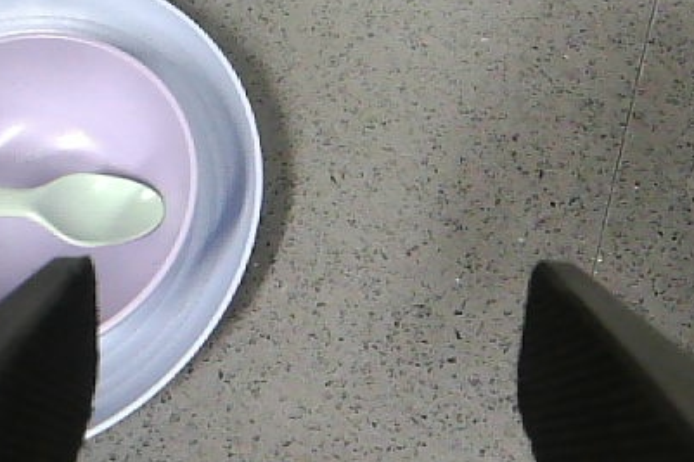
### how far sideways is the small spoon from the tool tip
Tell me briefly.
9.5 centimeters left, approximately.

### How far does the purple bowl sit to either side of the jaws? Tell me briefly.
About 12.7 centimeters left, I think.

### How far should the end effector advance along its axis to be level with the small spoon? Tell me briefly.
About 22.5 centimeters along the axis.

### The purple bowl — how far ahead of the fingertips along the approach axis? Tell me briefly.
It's 25.8 centimeters.

